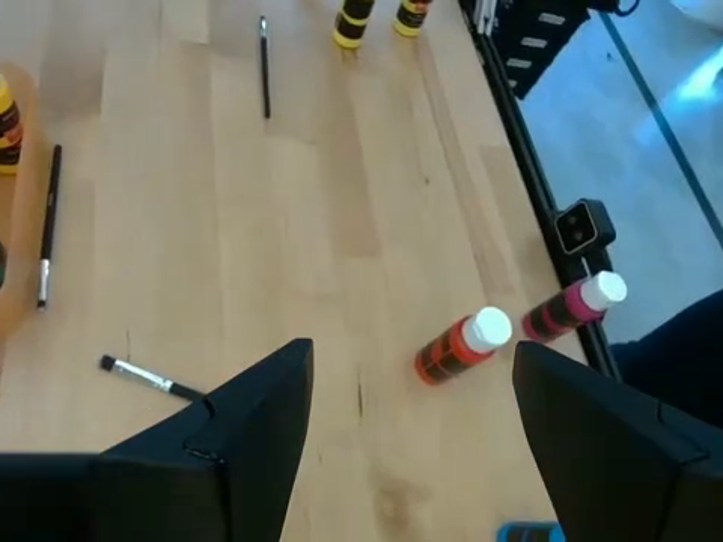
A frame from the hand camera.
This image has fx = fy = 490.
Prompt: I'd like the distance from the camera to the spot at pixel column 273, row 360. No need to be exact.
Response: Roughly 9 cm

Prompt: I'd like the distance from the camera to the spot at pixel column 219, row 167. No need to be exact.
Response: Roughly 43 cm

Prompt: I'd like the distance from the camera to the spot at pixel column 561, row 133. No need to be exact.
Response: Roughly 199 cm

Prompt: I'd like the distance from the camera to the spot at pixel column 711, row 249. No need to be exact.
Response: Roughly 196 cm

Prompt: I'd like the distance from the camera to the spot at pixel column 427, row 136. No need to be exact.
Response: Roughly 53 cm

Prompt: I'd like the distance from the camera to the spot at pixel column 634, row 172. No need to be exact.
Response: Roughly 203 cm

